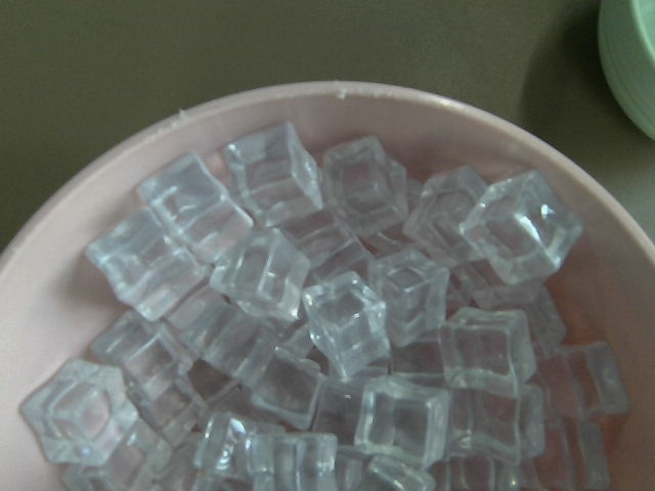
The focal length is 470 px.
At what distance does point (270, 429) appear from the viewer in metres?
0.165

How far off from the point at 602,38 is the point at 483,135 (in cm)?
12.7

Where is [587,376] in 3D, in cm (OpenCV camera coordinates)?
(8.4, 4.3, 15.3)

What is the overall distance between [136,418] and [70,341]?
33mm

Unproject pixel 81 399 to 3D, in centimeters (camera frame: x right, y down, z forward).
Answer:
(-7.3, 4.6, 14.0)

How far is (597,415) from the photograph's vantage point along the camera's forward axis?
0.498 ft

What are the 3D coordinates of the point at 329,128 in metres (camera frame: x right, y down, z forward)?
(0.000, -0.035, 0.141)

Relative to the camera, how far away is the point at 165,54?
0.226 m

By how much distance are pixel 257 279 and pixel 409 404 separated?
67 mm

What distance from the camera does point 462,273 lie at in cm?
15.8

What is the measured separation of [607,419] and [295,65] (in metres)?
0.193

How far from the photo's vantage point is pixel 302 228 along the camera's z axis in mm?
154

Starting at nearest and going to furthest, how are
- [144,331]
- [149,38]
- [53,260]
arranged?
1. [53,260]
2. [144,331]
3. [149,38]

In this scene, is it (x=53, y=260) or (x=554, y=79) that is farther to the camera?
(x=554, y=79)

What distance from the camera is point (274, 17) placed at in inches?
9.08

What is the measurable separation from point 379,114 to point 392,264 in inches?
1.96

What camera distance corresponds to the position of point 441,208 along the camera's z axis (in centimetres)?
14.9

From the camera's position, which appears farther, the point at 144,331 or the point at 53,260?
the point at 144,331

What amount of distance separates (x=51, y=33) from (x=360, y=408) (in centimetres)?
22.1

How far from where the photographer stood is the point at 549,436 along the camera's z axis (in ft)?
0.519

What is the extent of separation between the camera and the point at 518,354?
155 mm

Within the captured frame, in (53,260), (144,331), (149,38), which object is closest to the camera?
(53,260)

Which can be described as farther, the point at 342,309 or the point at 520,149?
the point at 342,309
